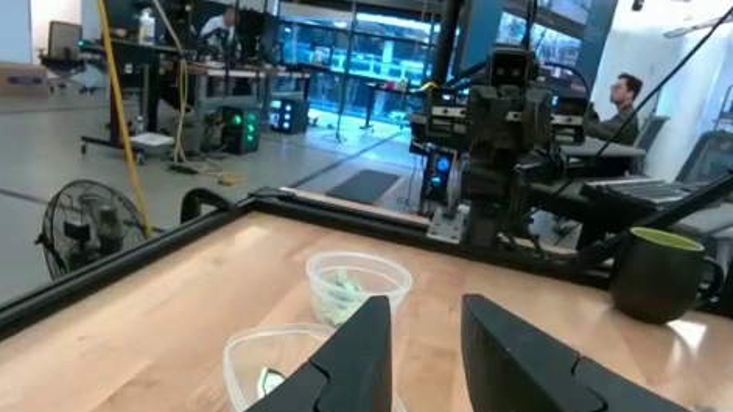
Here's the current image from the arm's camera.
Pixel <42, 22> and pixel <271, 296>: which is further from the camera?
Pixel <42, 22> is further away.
Pixel <364, 209>: less than 7 ft from camera? Return a boolean.
True
What distance separates pixel <344, 80> from the camera? (in feet)
The depth is 18.0 ft.
What depth would a depth sensor at the camera report for pixel <271, 153>? (in feet)
That's 17.5 ft.
Is pixel <167, 394> nearer to the camera than pixel <5, 61>, or the other way round?
Pixel <167, 394>, it seems.
What's the spatial distance between pixel <364, 209> and pixel <271, 153>? (in feet)
Straight line: 15.1 ft.
Distance between pixel <167, 394> and pixel <42, 22> please
(in feet)
Roughly 22.9 ft.
